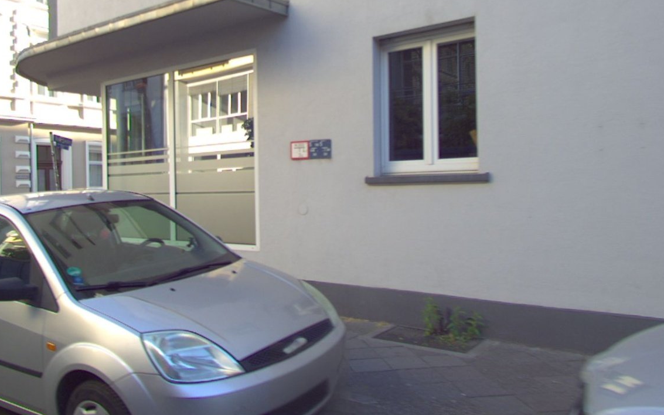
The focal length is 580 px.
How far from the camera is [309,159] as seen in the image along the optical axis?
6.47m

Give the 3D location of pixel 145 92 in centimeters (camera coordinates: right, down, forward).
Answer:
(-305, -184, 928)

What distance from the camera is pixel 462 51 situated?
8.42 m

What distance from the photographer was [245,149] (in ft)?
23.3

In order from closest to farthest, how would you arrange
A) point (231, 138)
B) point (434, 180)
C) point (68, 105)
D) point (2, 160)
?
point (434, 180) < point (231, 138) < point (2, 160) < point (68, 105)

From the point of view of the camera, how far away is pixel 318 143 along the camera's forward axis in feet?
21.0

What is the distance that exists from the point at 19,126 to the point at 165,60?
16.1 metres

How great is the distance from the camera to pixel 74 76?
8.91 meters

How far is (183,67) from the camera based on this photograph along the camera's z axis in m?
7.55

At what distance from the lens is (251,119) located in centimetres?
711

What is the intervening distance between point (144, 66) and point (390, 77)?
3.73 m

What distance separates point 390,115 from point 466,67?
316 cm

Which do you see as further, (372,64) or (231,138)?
(231,138)

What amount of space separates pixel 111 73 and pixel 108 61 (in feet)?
0.65

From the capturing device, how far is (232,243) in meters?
4.27

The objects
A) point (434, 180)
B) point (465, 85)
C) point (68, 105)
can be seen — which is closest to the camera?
point (434, 180)

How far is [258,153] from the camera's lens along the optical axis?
22.5 feet

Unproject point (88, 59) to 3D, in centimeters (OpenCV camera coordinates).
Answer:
(-372, -221, 857)

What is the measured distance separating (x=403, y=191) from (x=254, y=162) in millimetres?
2041

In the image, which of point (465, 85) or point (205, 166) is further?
point (465, 85)

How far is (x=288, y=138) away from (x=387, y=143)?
45.5 inches

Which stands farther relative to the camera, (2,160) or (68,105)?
(68,105)

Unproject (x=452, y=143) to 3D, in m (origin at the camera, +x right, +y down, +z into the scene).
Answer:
(1.67, -0.86, 8.36)
